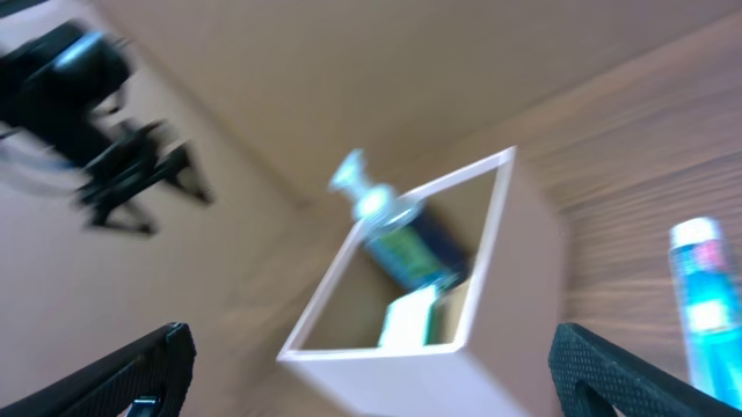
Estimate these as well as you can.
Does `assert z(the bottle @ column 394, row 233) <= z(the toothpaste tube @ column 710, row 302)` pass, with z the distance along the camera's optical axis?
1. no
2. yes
1
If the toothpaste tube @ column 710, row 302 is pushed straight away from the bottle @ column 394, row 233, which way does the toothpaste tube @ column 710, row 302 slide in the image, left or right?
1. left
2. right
2
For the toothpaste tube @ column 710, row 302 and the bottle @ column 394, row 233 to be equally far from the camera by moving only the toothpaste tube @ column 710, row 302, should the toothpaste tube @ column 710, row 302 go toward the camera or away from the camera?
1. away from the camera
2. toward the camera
1
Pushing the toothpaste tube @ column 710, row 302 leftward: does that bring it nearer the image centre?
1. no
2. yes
2
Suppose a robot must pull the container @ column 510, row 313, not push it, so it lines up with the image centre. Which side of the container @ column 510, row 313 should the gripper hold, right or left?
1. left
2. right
1
